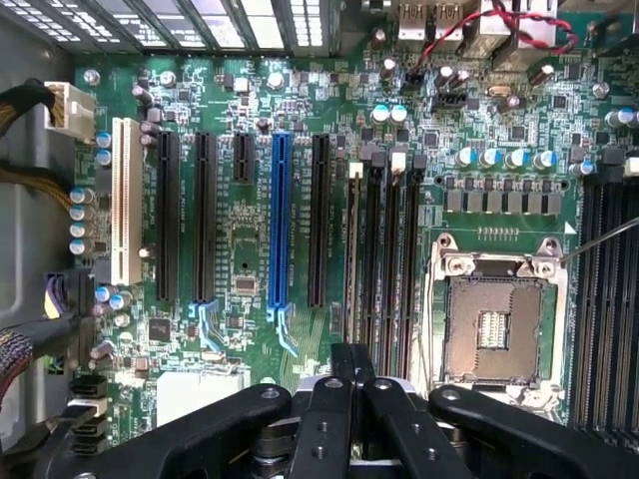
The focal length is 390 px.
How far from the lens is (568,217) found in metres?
0.21

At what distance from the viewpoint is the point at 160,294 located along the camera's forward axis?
20.7cm

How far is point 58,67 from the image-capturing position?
0.21 metres

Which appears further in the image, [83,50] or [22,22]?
[83,50]

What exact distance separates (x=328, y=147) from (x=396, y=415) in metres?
0.14

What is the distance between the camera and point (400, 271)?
210 mm

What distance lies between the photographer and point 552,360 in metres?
0.21

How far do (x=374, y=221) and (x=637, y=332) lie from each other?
0.15 m

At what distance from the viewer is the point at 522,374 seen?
0.21 metres

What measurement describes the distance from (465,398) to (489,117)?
15.8 centimetres

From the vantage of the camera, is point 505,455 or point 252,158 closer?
point 505,455

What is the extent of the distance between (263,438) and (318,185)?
0.13 m

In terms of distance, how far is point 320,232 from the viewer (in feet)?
0.68

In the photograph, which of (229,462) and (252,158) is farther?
(252,158)

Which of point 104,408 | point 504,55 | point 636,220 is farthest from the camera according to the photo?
point 104,408

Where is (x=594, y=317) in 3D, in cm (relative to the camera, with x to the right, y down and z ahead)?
(14.9, 4.0, 21.0)

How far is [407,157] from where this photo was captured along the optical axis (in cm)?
20.9

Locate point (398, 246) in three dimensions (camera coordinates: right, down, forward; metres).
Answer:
(0.043, 0.002, 0.210)

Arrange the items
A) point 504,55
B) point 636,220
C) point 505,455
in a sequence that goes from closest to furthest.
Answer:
point 505,455, point 636,220, point 504,55

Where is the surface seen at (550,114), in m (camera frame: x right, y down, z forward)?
(0.123, -0.069, 0.206)

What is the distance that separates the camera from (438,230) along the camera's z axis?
0.21 meters

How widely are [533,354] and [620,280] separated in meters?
0.06

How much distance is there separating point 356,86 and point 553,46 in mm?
92
